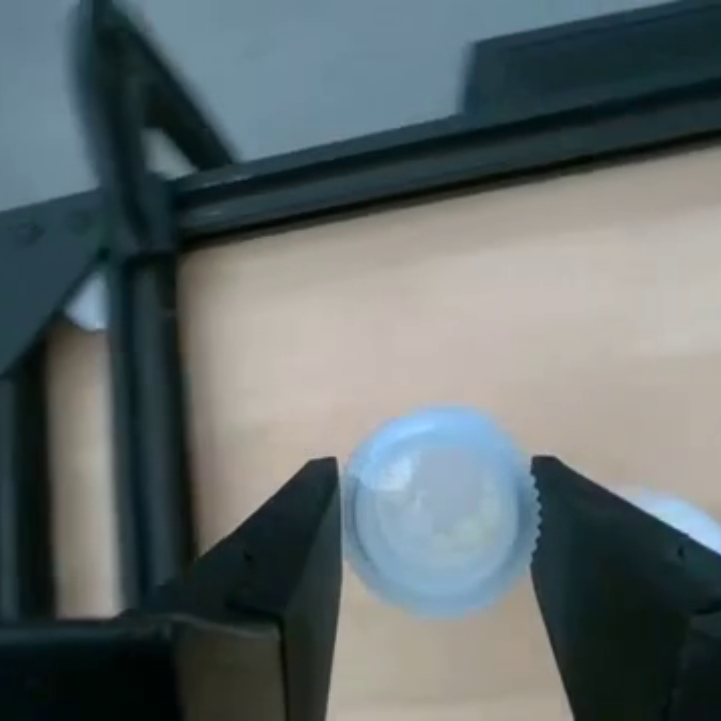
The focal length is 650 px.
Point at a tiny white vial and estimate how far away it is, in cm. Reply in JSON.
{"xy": [441, 509], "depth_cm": 9.9}
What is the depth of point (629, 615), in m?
0.07
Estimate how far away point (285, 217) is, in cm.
22.6
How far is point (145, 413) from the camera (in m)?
0.22
